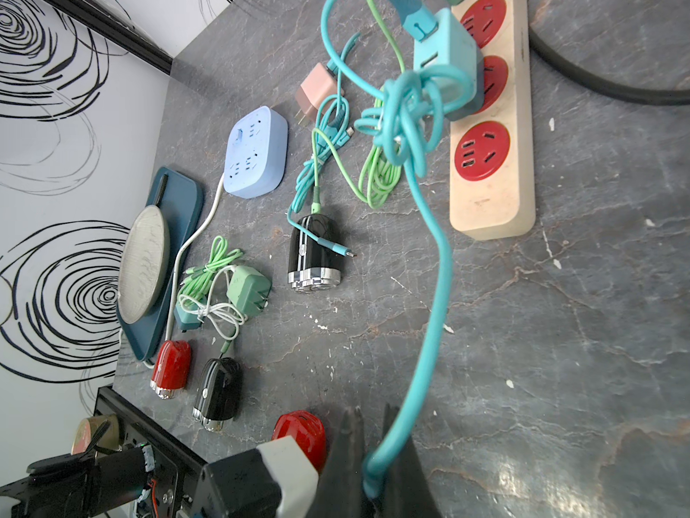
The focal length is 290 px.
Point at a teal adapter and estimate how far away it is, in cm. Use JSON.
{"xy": [448, 58], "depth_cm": 16.3}
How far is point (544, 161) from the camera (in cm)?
19.7
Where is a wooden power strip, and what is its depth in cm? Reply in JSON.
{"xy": [490, 197], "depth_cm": 18.2}
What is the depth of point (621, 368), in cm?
15.9
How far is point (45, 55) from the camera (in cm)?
57.3
